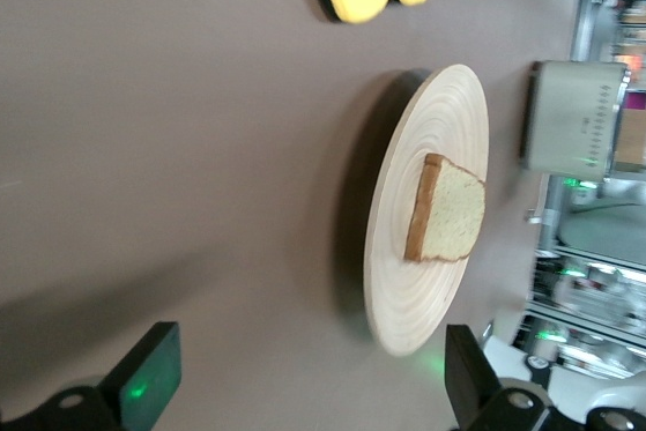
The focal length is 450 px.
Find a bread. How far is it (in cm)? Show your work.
Location: (451, 195)
Edges: (438, 259), (458, 167)
Span in pixels = sqrt((458 - 438)^2 + (259 - 167)^2) = 94 px
Real span ≈ 9.5 cm
Distance = focal length * real span / span in pixels = 450 * 9.5 / 94 = 45.5 cm
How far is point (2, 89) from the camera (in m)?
0.16
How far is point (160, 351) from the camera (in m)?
0.13
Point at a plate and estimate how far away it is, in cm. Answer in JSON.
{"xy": [444, 120], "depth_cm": 43.6}
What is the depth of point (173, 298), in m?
0.24
